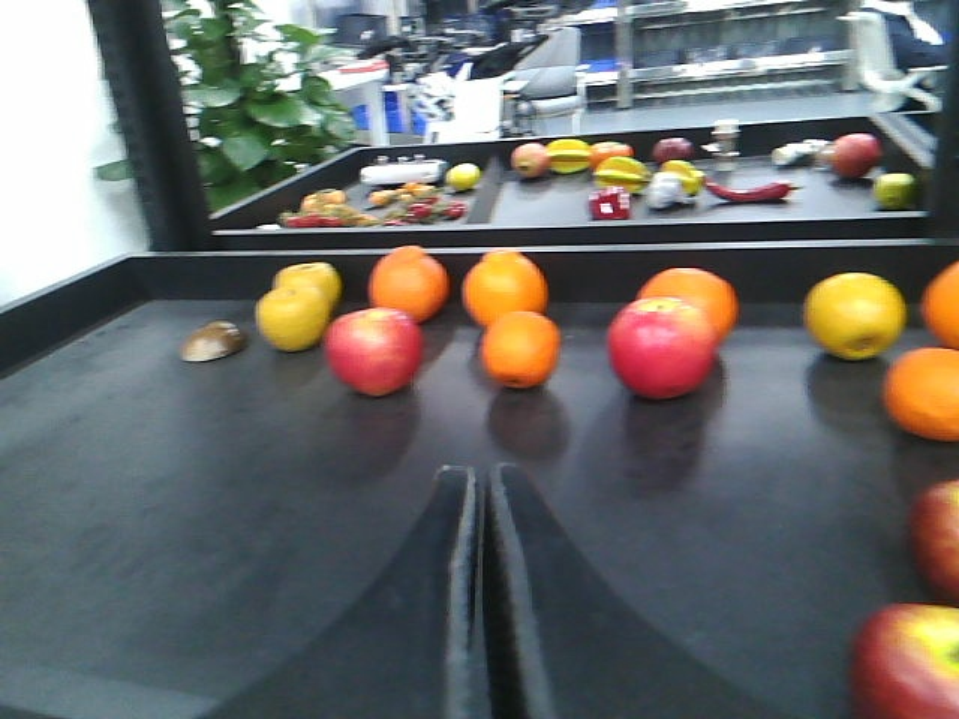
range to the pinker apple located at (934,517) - 412 millimeters
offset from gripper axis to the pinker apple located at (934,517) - 254 millimeters right and 170 millimeters down
